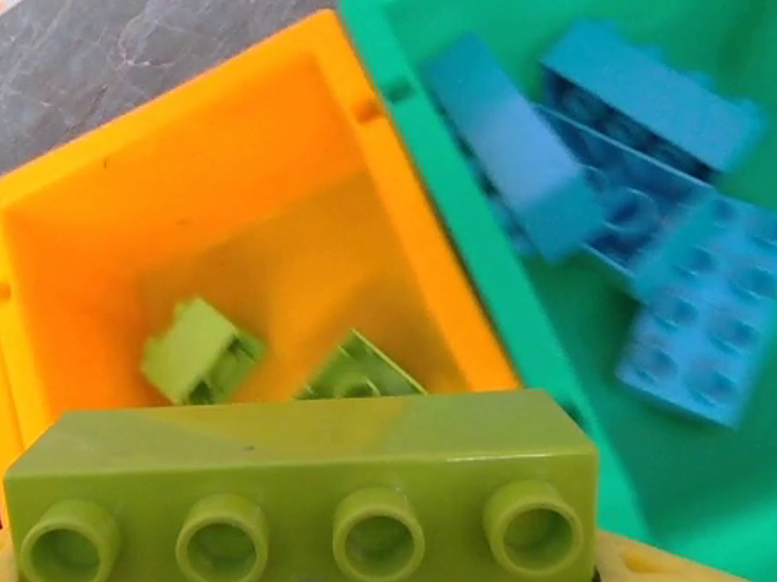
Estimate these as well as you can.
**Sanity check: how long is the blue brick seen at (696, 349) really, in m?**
~0.064 metres

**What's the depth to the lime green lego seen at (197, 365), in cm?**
~21.9 centimetres

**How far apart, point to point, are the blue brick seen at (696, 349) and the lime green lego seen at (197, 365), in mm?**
~147 millimetres

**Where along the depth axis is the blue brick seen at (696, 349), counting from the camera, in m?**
~0.193 metres

